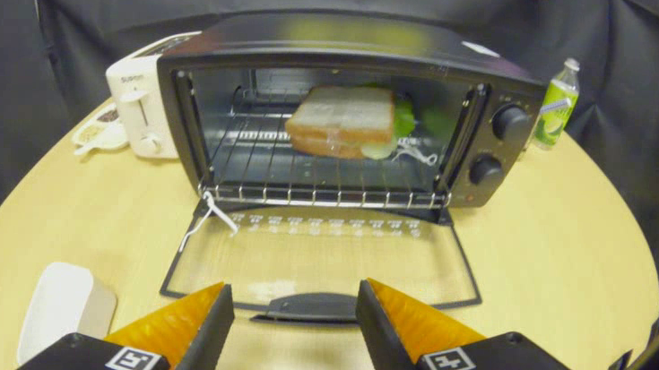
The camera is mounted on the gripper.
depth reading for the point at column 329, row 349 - 20.1 cm
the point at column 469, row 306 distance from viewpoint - 23.5 cm
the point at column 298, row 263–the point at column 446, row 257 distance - 15.0 cm
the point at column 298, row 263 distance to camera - 26.3 cm
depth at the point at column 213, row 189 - 26.7 cm
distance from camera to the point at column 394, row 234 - 29.8 cm
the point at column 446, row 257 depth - 27.9 cm
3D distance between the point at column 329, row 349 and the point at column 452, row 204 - 20.5 cm
